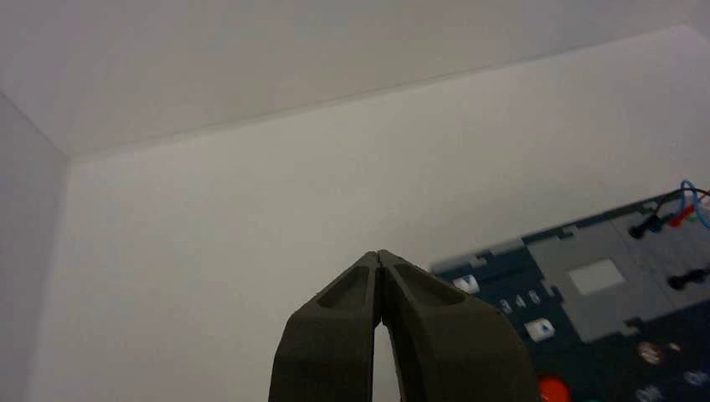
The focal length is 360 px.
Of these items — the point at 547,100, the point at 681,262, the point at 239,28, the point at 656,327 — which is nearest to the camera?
the point at 656,327

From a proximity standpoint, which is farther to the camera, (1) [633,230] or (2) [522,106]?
(2) [522,106]

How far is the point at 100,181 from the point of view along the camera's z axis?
530 millimetres

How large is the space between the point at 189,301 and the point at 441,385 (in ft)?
1.40

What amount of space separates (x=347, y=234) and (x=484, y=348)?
40.2 cm

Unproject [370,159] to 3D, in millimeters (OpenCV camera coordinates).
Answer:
(24, -66, 536)

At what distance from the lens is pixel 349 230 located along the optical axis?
1.558 feet

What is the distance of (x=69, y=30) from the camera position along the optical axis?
1.378 ft

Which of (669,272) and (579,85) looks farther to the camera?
(579,85)

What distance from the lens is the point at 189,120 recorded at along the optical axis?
1.833 ft

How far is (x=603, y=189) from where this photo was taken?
1.637 ft

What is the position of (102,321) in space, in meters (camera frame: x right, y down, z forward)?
(-0.295, 0.138, 0.422)

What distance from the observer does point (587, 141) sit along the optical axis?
1.783 feet

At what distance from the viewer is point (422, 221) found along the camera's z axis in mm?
479

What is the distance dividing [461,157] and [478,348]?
49.2 cm

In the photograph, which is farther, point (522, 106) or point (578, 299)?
point (522, 106)

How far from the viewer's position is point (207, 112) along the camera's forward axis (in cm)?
55.6

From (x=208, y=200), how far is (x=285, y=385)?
0.48m

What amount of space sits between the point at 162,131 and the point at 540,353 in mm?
575

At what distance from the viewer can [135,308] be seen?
42.9 centimetres

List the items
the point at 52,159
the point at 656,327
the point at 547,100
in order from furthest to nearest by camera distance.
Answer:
the point at 547,100 → the point at 52,159 → the point at 656,327

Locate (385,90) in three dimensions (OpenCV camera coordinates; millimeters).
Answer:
(53, -191, 613)

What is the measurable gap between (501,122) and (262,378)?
49.1 cm
